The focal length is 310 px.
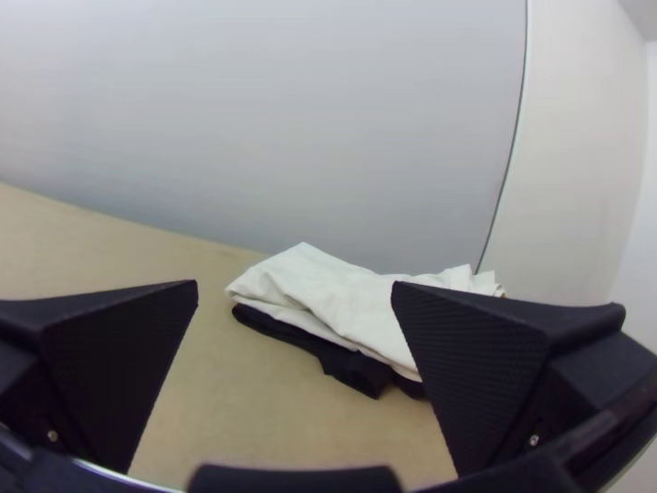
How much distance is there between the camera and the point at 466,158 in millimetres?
656

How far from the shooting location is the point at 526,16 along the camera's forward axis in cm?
55.2

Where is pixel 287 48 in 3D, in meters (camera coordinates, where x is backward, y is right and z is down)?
(-0.507, -0.071, -0.374)

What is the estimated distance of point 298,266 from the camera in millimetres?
401

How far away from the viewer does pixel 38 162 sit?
46.1cm

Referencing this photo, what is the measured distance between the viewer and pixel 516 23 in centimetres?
55.7

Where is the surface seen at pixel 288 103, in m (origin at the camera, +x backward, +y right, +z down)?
(-0.546, -0.072, -0.269)

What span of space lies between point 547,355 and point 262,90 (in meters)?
0.597

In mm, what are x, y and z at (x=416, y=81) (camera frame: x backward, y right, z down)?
(-575, 193, -338)

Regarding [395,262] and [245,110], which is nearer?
[245,110]

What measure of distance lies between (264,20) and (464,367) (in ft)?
2.076

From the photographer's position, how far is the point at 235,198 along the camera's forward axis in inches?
23.21

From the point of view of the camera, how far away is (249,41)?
1.599ft

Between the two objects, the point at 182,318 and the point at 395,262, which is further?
the point at 395,262

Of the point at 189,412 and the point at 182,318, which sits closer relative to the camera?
the point at 182,318

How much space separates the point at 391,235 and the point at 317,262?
11.94 inches

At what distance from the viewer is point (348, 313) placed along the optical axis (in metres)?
0.310

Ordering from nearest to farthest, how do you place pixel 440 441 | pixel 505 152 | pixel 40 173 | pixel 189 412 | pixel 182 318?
pixel 182 318 → pixel 189 412 → pixel 440 441 → pixel 40 173 → pixel 505 152

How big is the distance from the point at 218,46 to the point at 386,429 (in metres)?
0.644

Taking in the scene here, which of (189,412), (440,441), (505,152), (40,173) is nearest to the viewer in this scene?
(189,412)

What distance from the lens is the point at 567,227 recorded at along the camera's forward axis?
0.599m

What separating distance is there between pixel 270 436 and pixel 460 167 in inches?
25.76

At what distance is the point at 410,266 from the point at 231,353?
51.9 centimetres
